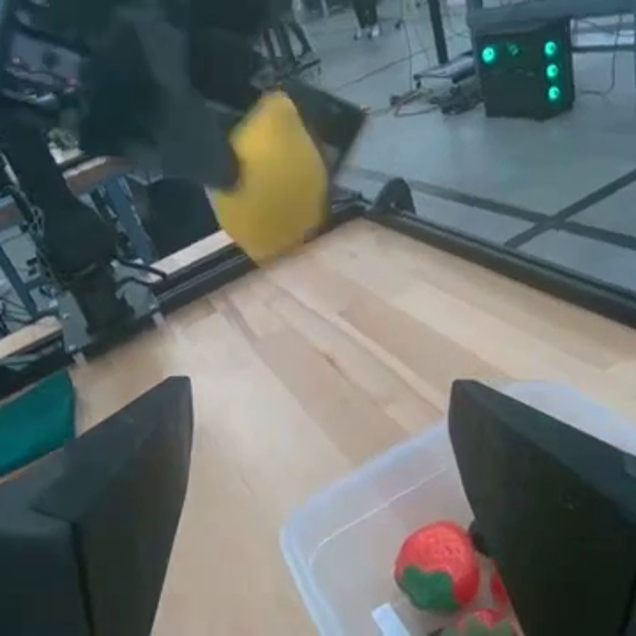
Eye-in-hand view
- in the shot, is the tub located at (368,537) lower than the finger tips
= yes
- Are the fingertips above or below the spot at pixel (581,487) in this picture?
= above
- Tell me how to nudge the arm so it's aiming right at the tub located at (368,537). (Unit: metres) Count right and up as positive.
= (+0.041, -0.168)
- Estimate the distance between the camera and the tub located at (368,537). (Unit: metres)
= 0.314
